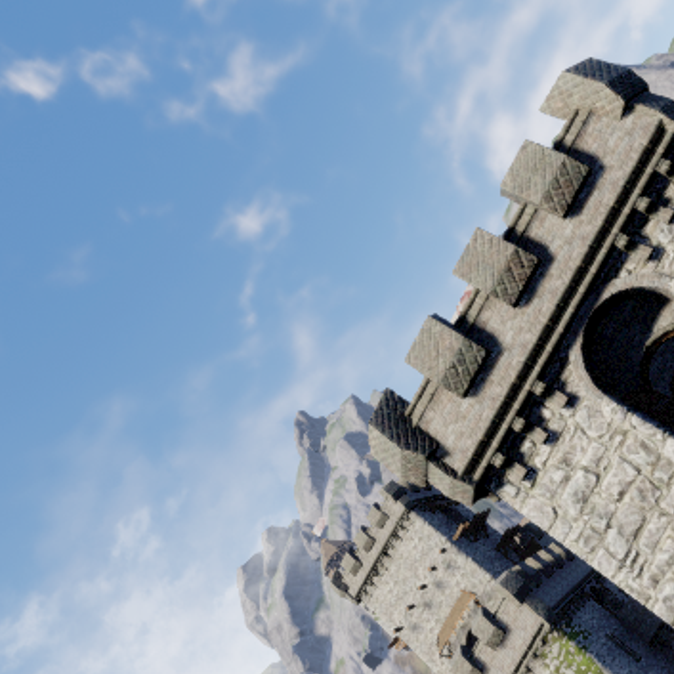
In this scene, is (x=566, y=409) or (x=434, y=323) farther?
(x=434, y=323)

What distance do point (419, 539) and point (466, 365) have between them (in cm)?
4538

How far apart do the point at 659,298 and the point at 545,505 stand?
5.75m

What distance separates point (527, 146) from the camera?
14335 millimetres

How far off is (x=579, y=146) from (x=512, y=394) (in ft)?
20.9

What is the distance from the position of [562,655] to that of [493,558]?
1722 centimetres

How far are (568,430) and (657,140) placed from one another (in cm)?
719

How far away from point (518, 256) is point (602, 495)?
19.2ft

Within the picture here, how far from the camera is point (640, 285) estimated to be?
13.2 m

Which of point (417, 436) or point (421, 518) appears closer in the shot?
point (417, 436)

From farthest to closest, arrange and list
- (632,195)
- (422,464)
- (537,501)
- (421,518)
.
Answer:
(421,518) → (422,464) → (537,501) → (632,195)

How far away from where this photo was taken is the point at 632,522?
1290cm

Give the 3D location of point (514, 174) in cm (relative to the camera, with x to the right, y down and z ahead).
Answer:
(455, -407, 1445)

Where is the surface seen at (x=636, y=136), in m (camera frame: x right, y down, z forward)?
(7.23, -4.79, 13.26)

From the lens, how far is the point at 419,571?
55971 millimetres

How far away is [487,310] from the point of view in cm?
1500

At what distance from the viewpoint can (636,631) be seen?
42255mm

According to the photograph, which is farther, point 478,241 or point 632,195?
point 478,241

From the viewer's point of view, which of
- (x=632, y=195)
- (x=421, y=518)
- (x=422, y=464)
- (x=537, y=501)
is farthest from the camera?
(x=421, y=518)

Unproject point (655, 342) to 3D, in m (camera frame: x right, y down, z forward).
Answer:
(7.96, 0.14, 14.00)

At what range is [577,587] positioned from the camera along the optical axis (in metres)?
44.3

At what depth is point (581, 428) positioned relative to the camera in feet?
45.2

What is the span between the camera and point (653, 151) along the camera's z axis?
516 inches
